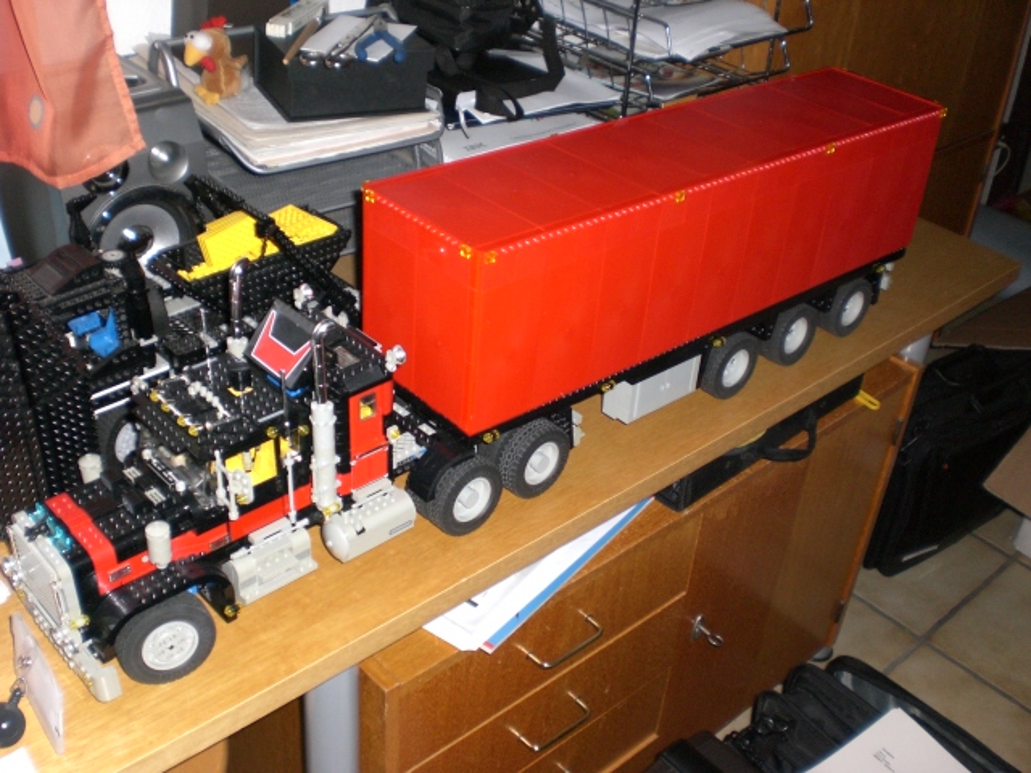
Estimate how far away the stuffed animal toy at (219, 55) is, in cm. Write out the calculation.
Edge pixels: (193, 30), (231, 97)
Actual size ≈ 9.1 cm
Size in the image = √((231 − 193)² + (97 − 30)²) = 77 px
Focal length ≈ 1130 px
Distance from the camera = focal length × actual size / size in the image = 1130 × 9.1 / 77 = 133.5 cm
